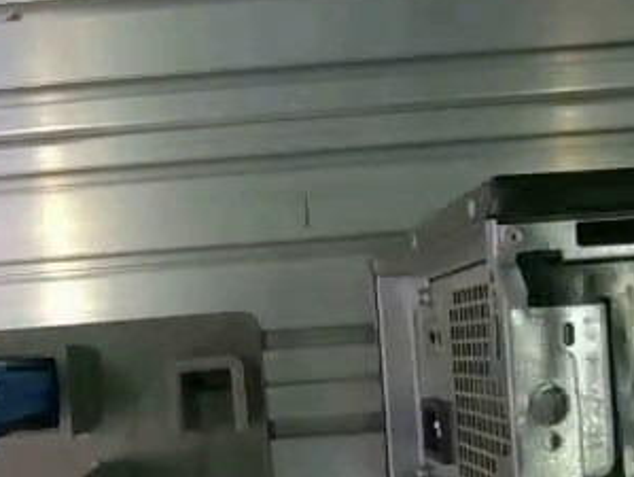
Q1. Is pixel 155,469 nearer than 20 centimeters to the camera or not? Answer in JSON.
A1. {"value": false}

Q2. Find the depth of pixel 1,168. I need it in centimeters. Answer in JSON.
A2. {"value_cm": 37.3}

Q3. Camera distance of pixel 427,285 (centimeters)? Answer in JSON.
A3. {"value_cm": 34.4}

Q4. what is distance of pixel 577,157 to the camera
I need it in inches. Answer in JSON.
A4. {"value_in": 15.9}

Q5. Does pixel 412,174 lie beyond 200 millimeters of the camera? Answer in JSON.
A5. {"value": true}

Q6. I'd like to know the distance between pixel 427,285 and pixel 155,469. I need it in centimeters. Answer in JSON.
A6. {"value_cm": 13.9}

